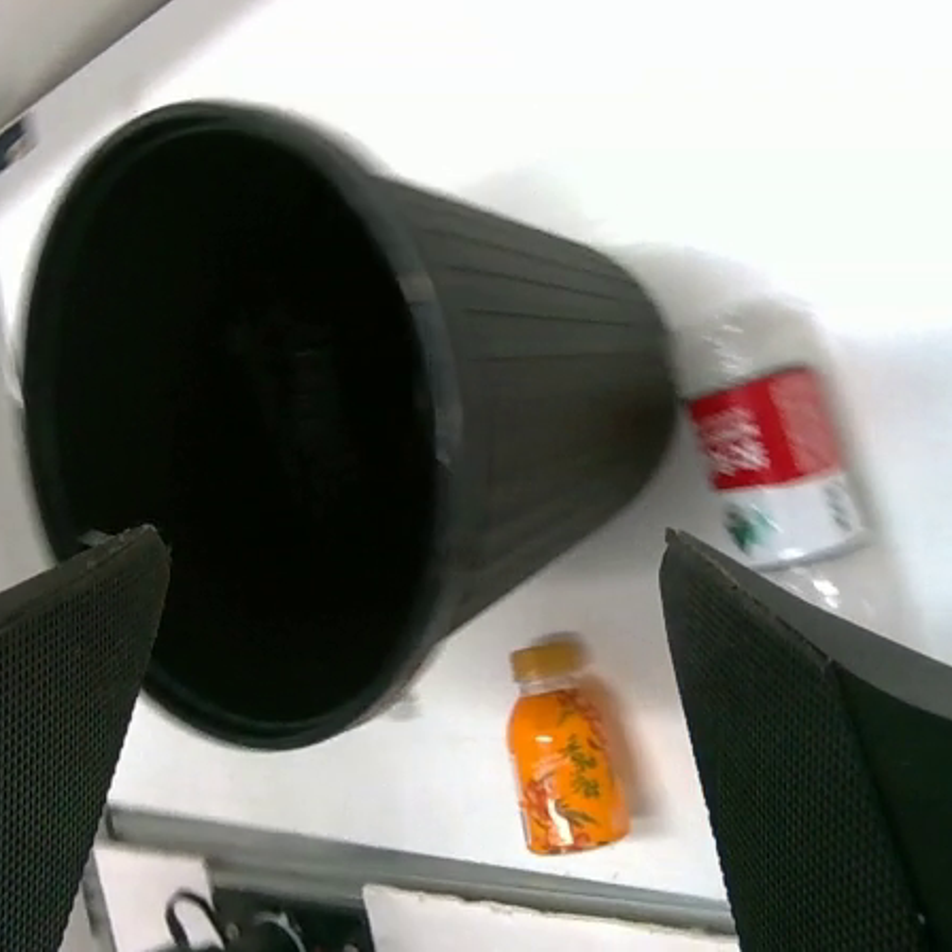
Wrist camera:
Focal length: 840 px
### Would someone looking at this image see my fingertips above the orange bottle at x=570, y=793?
Yes.

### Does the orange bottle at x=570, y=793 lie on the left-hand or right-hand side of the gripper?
The lateral correction needed for the orange bottle at x=570, y=793 is to the right.

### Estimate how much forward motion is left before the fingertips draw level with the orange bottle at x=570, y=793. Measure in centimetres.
In the gripper's forward direction, the gap from the tips to the orange bottle at x=570, y=793 measures 6.8 centimetres.

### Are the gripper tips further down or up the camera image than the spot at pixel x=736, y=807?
In the camera image, the gripper tips appear further up.

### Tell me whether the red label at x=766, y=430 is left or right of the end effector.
To line up with the red label at x=766, y=430, the gripper must shift right.

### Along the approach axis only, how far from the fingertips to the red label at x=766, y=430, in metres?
Projected onto the approach axis, the distance from the fingertips to the red label at x=766, y=430 comes to 0.175 metres.

